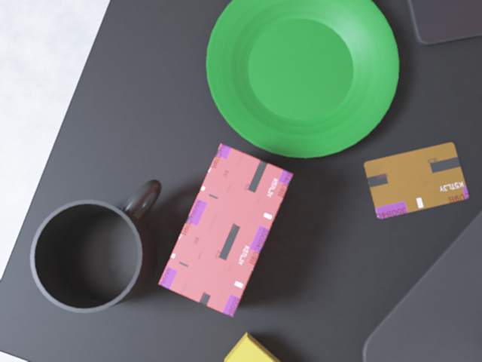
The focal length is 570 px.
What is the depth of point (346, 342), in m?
0.505
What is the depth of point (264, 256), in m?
0.516
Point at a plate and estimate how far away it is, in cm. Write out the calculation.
Position in the image: (303, 72)
Edges: (208, 78), (398, 78)
Size in pixels = 398 - 208 = 190 px
Actual size ≈ 17.2 cm
Depth = focal length · actual size / size in pixels = 570 · 17.2 / 190 = 51.6 cm
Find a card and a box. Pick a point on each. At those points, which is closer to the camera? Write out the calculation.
Card: pixel (416, 180), depth ≈ 52.3 cm
Box: pixel (226, 230), depth ≈ 44.3 cm
Depths: 44.3 < 52.3
Closer to the camera: box
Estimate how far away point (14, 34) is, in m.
1.192
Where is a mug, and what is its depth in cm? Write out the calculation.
Position in the image: (96, 252)
Edges: (31, 271), (153, 237)
Size in pixels = √((153 - 31)² + (271 - 237)²) = 127 px
Actual size ≈ 10.5 cm
Depth = focal length · actual size / size in pixels = 570 · 10.5 / 127 = 47.1 cm
